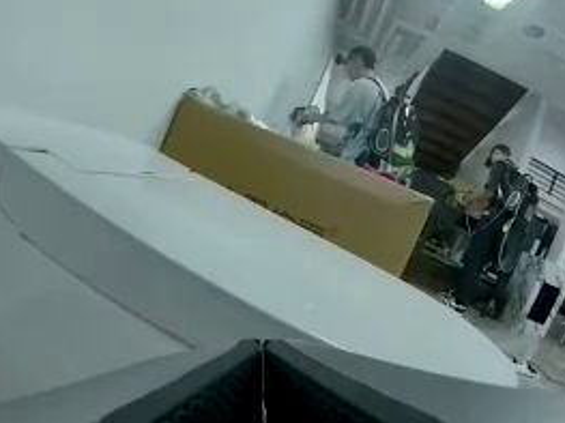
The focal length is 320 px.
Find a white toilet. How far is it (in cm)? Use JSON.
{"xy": [93, 256], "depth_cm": 23.2}
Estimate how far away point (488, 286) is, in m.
2.82
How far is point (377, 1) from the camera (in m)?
2.95
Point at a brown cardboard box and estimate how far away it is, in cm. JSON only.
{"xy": [377, 217], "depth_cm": 88.4}
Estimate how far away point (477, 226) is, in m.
2.65
